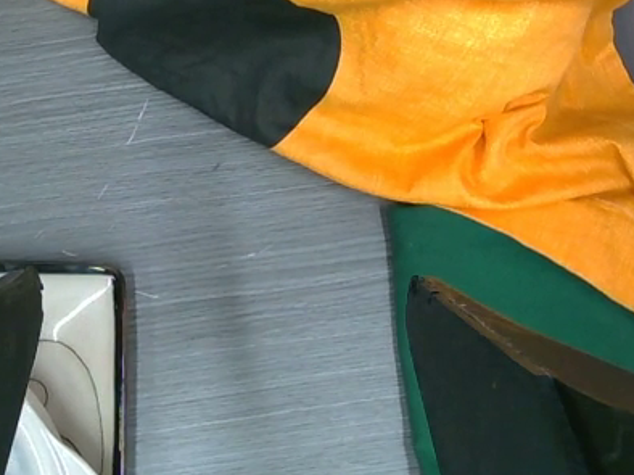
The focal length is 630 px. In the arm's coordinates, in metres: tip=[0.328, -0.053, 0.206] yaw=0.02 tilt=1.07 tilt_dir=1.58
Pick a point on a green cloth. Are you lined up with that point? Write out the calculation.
Green cloth: pixel (435, 245)
Spot straight below the gripper: (222, 318)
Error right in the picture ≈ 0.110 m
Error up in the picture ≈ 0.037 m
Picture right, in the arm's axes = (cos(yaw), sin(yaw)) = (cos(0.02), sin(0.02)) = (1.000, 0.020)
Picture up, in the arm's axes = (-sin(yaw), cos(yaw)) = (-0.020, 1.000)
Move = error right * picture right + error up * picture up = 0.110 * (1.000, 0.020) + 0.037 * (-0.020, 1.000) = (0.109, 0.039) m
Target = tip + move = (0.328, -0.053) + (0.109, 0.039) = (0.437, -0.014) m
Distance to move = sqrt(0.109^2 + 0.039^2) = 0.116 m
Lined up (within 0.02 m)? 0.116 >= 0.02, so no
